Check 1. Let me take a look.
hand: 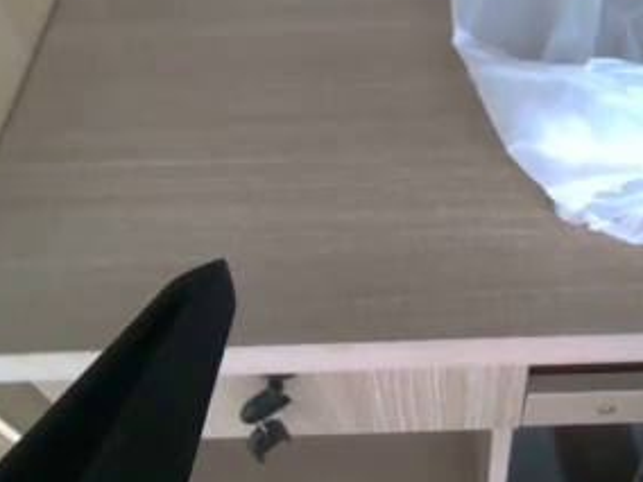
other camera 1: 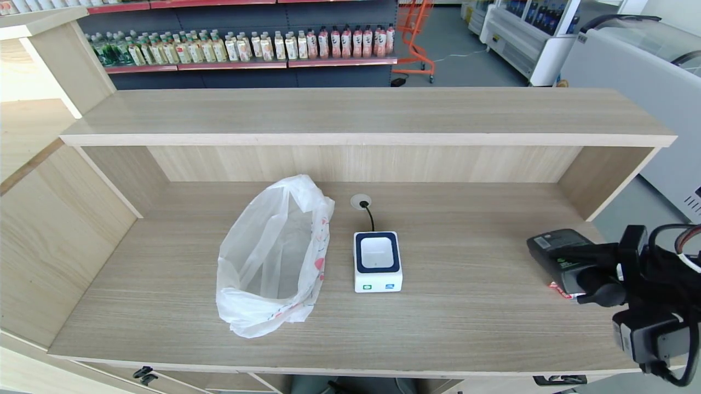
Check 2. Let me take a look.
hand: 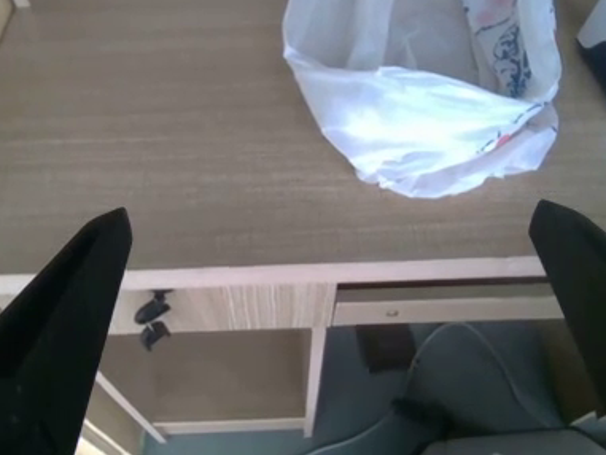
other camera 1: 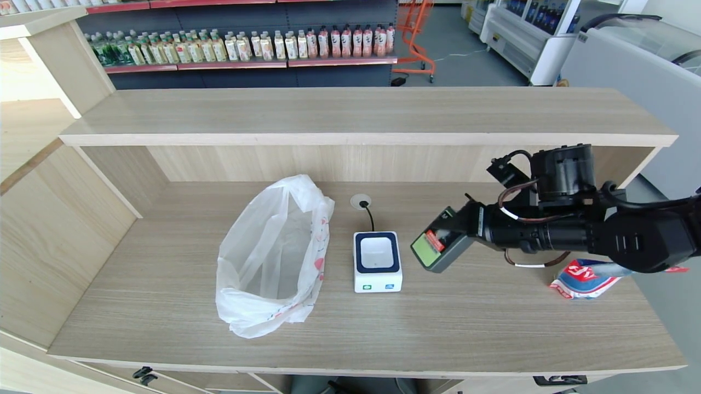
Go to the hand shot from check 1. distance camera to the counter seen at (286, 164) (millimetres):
467
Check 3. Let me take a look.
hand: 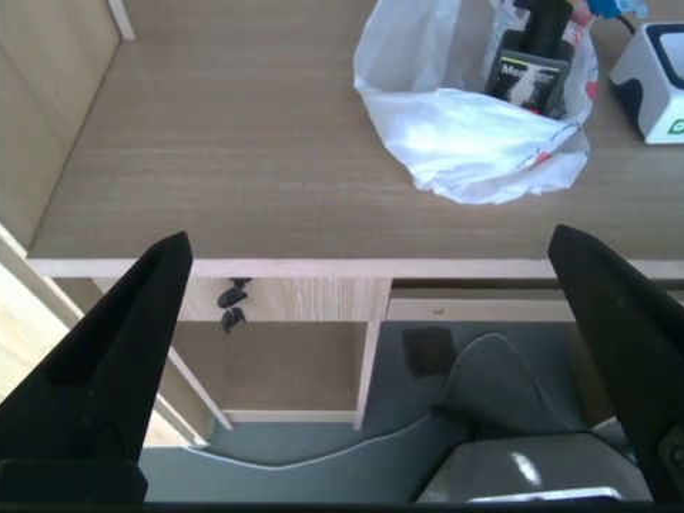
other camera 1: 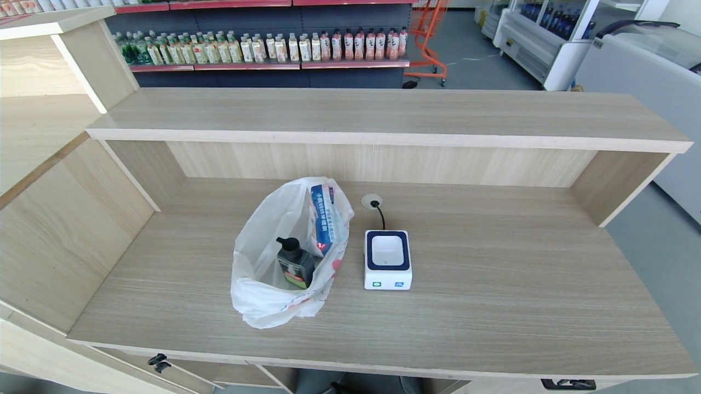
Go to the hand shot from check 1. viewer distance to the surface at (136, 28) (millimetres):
567
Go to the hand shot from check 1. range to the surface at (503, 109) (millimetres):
406
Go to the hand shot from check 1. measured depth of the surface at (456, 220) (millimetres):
422
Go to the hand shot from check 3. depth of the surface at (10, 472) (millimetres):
62
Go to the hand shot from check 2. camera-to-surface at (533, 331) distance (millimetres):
1121
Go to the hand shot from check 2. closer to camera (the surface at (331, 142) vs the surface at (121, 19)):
surface at (331, 142)
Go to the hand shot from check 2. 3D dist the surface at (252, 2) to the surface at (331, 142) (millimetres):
250
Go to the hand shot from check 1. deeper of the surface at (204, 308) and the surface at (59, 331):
surface at (59, 331)
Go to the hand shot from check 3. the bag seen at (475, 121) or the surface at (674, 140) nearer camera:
bag seen at (475, 121)
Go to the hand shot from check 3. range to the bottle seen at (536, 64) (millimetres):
408
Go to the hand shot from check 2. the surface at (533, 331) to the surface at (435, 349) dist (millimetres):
216
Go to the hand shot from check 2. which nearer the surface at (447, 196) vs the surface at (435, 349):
surface at (447, 196)
